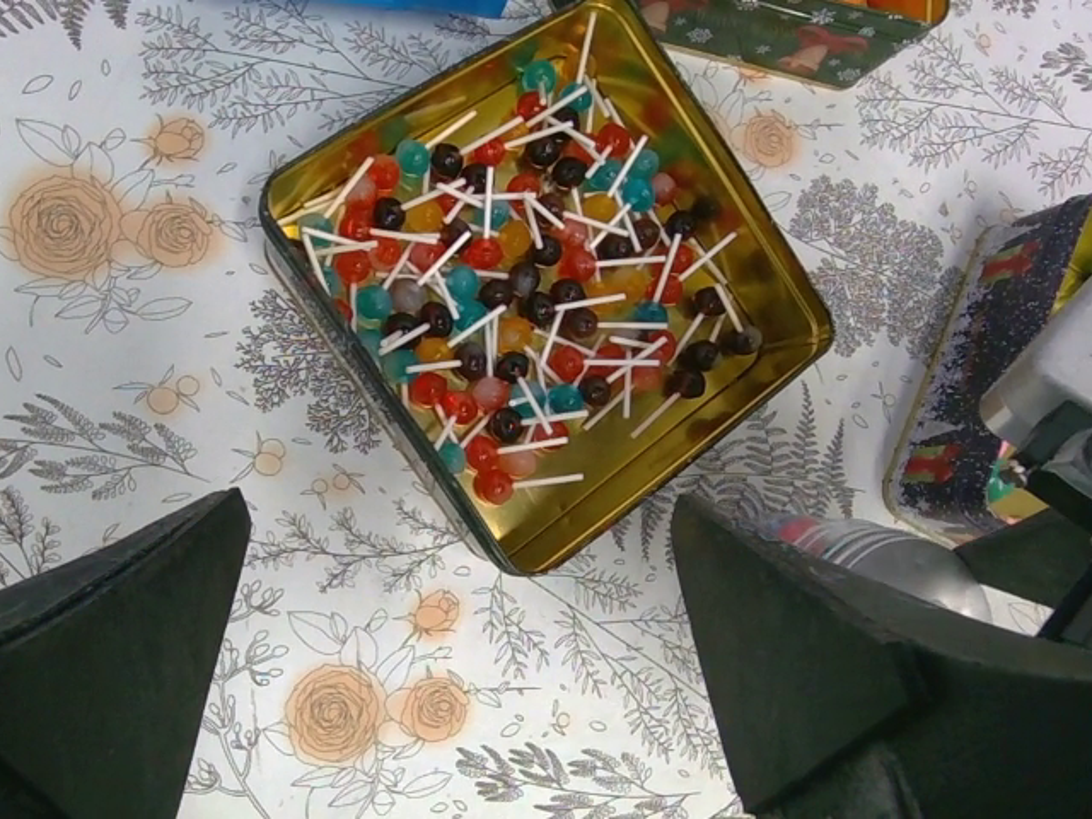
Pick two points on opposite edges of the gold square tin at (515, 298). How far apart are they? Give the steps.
True size ≈ 17.4 cm
Edge pixels: (371, 400), (728, 150)
Size in the image = √((728 - 371)² + (400 - 150)²) = 436 px
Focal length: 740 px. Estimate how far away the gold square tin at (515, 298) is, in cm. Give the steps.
Distance from the camera = focal length × true size / size in the image = 740 × 17.4 / 436 = 29.5 cm
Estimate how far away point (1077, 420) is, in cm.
13.4
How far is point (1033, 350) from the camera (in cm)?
14.3
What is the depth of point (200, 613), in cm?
12.5
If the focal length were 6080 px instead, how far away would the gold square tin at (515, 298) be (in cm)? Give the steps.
Distance from the camera = focal length × true size / size in the image = 6080 × 17.4 / 436 = 242.6 cm
